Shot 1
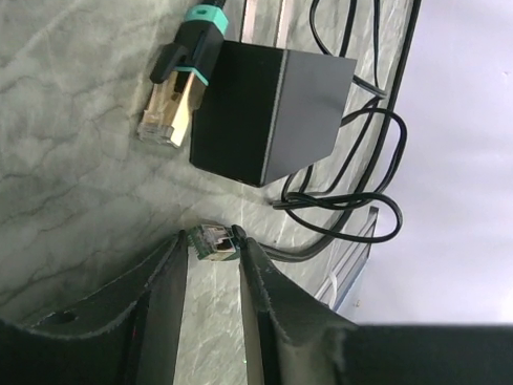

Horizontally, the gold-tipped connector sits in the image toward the left.
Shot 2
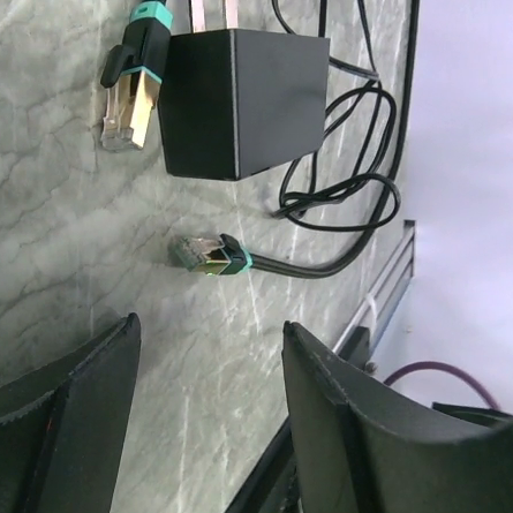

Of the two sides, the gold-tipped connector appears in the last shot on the left.
